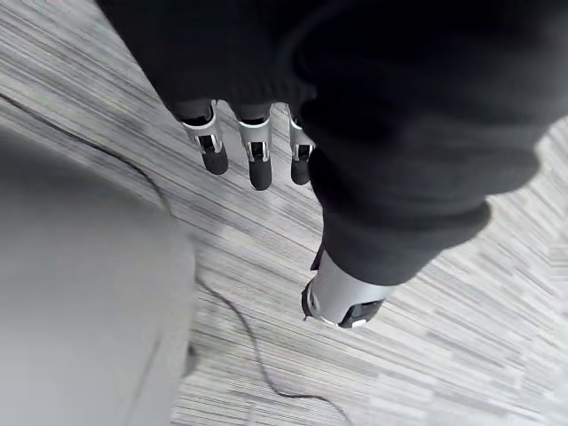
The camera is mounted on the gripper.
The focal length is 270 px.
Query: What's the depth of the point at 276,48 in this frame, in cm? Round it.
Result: 7 centimeters
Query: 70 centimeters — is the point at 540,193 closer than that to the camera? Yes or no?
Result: no
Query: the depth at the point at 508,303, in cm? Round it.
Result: 99 centimeters
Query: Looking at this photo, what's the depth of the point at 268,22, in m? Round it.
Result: 0.08 meters
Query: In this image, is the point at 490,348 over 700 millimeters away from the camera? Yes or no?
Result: yes
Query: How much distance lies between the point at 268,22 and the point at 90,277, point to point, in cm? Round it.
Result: 17 centimeters
